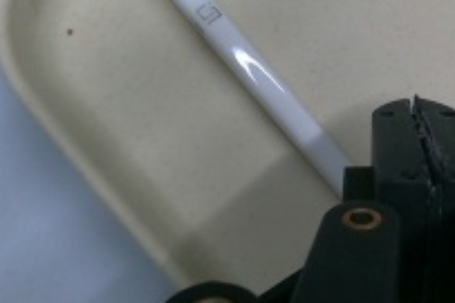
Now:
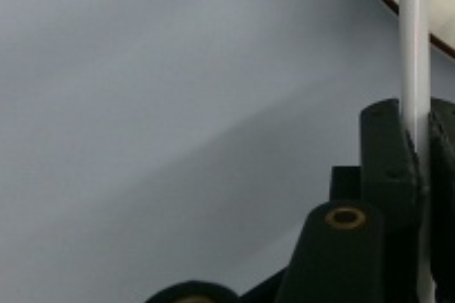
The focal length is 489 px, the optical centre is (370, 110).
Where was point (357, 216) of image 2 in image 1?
on the gripper
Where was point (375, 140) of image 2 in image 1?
on the gripper
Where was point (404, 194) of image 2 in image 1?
on the gripper
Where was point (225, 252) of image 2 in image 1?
out of view
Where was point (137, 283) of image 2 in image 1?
out of view
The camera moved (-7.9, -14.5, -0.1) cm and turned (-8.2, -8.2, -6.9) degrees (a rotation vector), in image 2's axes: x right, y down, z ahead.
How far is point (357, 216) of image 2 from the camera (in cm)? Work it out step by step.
Match in image 1: it moves with the camera, so can't triangulate
Depth: about 7.2 cm
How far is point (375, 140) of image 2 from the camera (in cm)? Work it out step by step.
Match in image 1: it moves with the camera, so can't triangulate
Depth: about 8.8 cm
